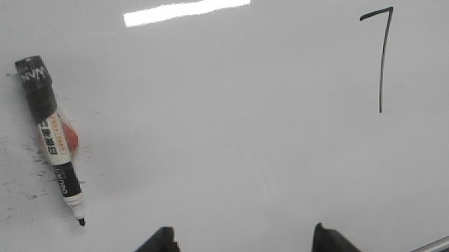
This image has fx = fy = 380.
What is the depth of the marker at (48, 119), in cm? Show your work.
Physical size ≈ 13.9 cm
Opposite edges: (28, 58), (84, 224)
Size in pixels = sqrt((84 - 28)^2 + (224 - 58)^2) = 175 px
Depth = focal length * physical size / size in pixels = 380 * 13.9 / 175 = 30.2 cm
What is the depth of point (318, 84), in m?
0.383
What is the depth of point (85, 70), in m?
0.311
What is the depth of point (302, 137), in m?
0.396
